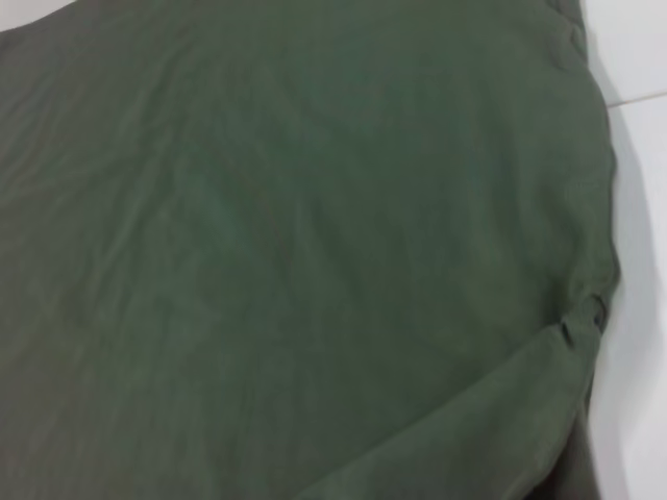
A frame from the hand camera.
So which is further, point x=344, y=368 or point x=321, y=247?
Point x=321, y=247

In this picture, how far from the camera is point x=302, y=344? Answer in mm. A rough figure will do.
284 mm

What distance is point x=480, y=424 from the camera at? Answer in mm. A rough figure will do.
224 mm

Find the real distance, not the image one, between point x=321, y=247 and point x=344, y=368. Answer in mm. A rough figure will do.
69 mm

Depth estimate for point x=35, y=459, please. Answer in mm. A rough figure will do.
315 mm

Could you estimate how far point x=354, y=71 is from the camera? Answer in mm. A rough figure will do.
380 mm

Range to point x=155, y=97? Answer in mm. A rough figure will do.
464 mm

